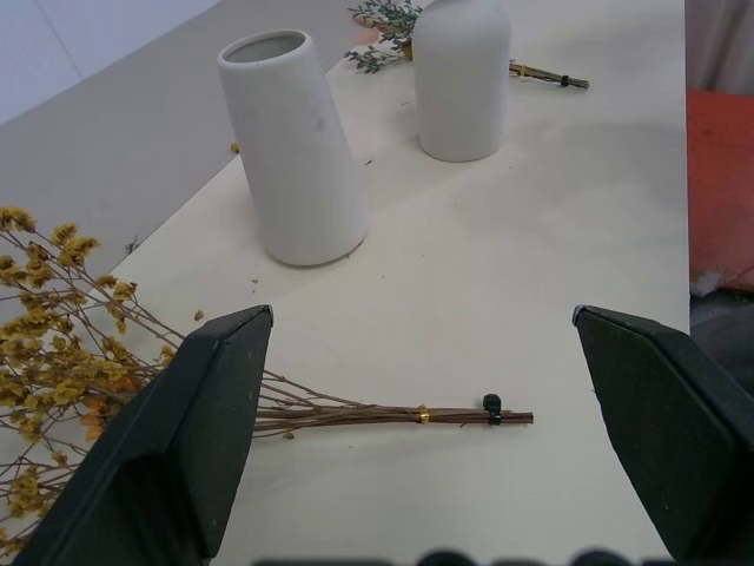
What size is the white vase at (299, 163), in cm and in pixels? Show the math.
Real size ≈ 14.5 cm
Opposite edges: (266, 34), (325, 262)
Size in pixels = sqrt((325 - 266)^2 + (262 - 34)^2) = 236 px
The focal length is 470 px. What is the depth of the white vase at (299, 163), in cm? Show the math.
Depth = focal length * real size / size in pixels = 470 * 14.5 / 236 = 28.9 cm
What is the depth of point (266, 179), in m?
0.280
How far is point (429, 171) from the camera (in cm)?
38.8
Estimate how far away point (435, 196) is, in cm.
36.5
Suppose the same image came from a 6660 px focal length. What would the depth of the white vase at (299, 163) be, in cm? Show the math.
Depth = focal length * real size / size in pixels = 6660 * 14.5 / 236 = 409.2 cm
